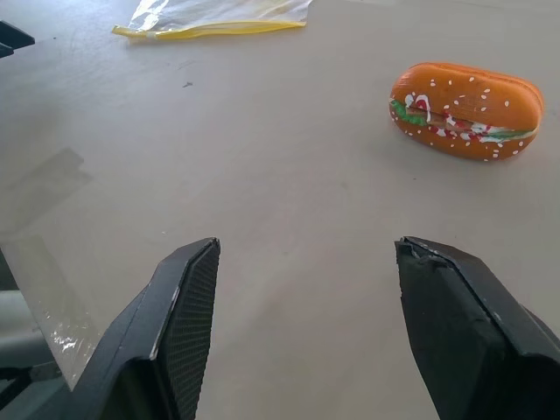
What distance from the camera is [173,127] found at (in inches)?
10.56

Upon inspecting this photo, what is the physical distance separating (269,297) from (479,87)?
0.479 feet

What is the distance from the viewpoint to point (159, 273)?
0.08 metres

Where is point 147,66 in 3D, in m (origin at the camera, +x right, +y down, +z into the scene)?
(-0.131, -0.147, 0.345)

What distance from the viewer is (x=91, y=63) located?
0.38 metres

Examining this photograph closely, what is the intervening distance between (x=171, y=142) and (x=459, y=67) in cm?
19.2

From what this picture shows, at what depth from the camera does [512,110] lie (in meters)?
0.17

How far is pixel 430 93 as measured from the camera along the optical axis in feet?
0.60

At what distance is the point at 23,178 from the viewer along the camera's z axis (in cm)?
26.5

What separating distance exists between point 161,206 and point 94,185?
64 mm

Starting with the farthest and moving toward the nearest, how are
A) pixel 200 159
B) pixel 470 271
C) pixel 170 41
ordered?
1. pixel 170 41
2. pixel 200 159
3. pixel 470 271

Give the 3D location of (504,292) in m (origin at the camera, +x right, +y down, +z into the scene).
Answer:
(0.043, 0.015, 0.065)

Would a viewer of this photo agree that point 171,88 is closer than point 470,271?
No

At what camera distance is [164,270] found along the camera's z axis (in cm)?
7.5

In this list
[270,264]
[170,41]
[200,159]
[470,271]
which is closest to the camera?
[470,271]

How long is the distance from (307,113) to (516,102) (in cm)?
12.5

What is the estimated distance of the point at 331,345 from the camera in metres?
0.12

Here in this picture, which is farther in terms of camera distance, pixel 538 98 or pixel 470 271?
pixel 538 98

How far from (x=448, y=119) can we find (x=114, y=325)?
0.598 ft

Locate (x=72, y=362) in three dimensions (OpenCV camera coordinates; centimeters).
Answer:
(-9.5, 6.9, 15.8)

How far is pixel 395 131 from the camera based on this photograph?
0.715 feet

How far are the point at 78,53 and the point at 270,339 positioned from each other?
0.43 meters

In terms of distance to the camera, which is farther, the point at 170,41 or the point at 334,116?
the point at 170,41
